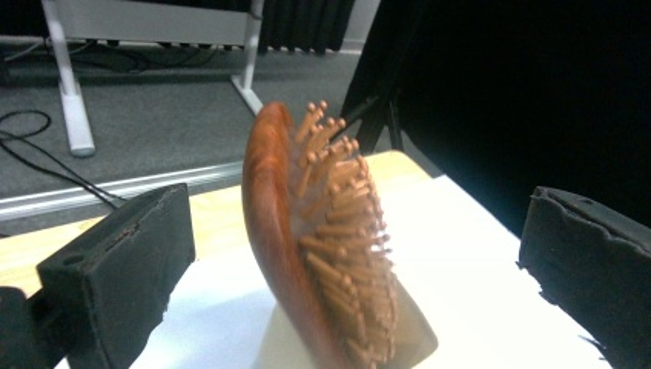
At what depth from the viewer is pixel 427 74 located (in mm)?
1313

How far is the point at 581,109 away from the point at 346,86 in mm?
1395

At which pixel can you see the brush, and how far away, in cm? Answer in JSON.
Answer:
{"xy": [321, 237], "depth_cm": 9.7}

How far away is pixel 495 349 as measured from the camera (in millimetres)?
328

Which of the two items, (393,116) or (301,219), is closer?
(301,219)

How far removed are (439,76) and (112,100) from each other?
1.369 m

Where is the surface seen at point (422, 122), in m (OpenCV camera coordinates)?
(0.402, -0.259, 1.377)

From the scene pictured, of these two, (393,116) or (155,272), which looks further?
(393,116)

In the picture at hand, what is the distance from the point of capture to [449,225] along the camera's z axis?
448 millimetres

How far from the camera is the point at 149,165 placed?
122.8cm

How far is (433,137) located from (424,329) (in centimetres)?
123.7

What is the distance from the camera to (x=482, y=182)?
120.1 cm

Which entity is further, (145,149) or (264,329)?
(145,149)

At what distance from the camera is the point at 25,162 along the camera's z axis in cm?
109.9

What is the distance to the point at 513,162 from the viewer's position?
1.105 metres

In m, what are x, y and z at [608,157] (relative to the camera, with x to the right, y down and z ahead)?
(0.775, -0.075, 0.905)

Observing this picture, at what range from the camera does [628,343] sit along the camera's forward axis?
0.063 metres

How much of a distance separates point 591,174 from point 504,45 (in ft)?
1.553
